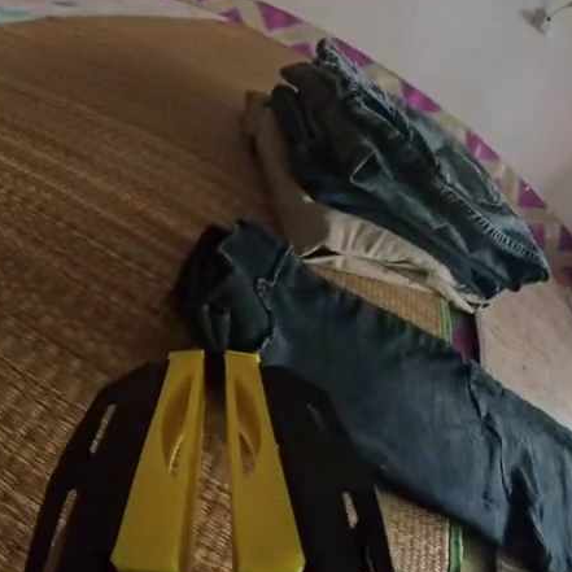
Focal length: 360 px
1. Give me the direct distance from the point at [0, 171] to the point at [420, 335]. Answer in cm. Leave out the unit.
47.2
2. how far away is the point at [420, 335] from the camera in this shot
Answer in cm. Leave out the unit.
41.0
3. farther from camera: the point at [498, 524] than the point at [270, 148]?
no
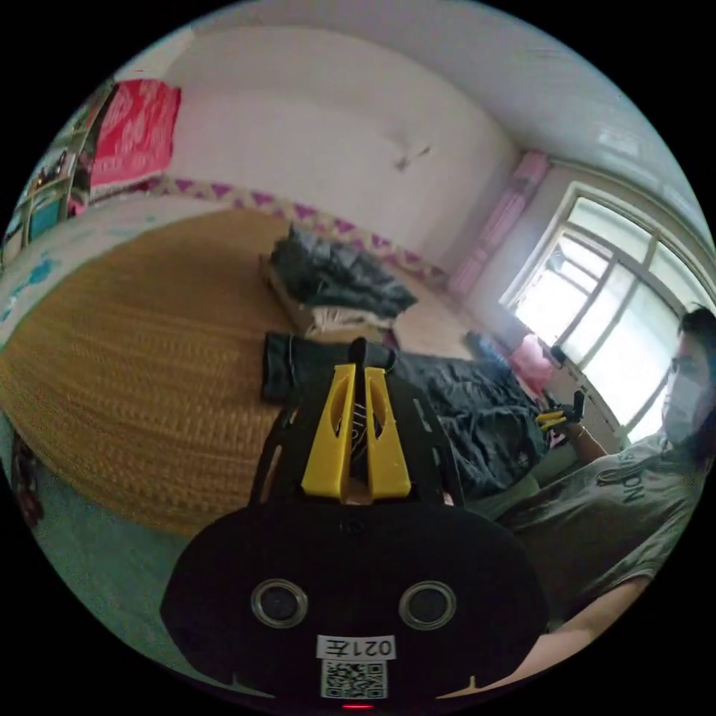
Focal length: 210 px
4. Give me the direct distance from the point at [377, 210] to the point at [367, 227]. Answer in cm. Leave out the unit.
21.2
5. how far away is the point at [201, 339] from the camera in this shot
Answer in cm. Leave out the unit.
33.9
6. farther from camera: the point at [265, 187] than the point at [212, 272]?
yes
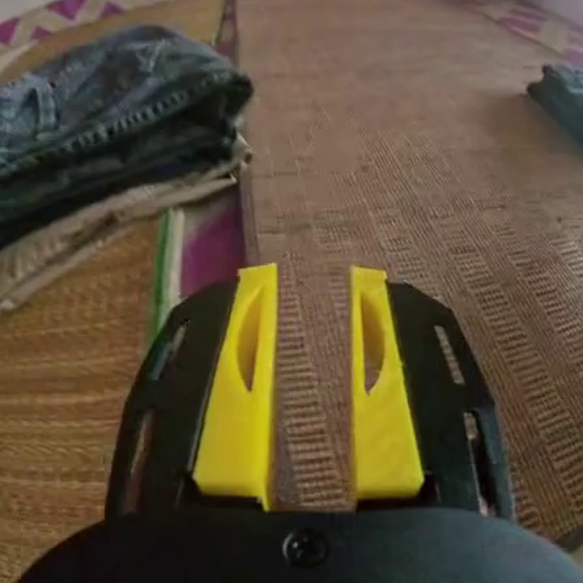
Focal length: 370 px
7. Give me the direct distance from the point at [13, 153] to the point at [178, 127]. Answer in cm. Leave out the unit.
17.9
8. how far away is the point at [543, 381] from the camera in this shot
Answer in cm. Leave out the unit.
28.5
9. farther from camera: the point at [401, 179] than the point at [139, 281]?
yes
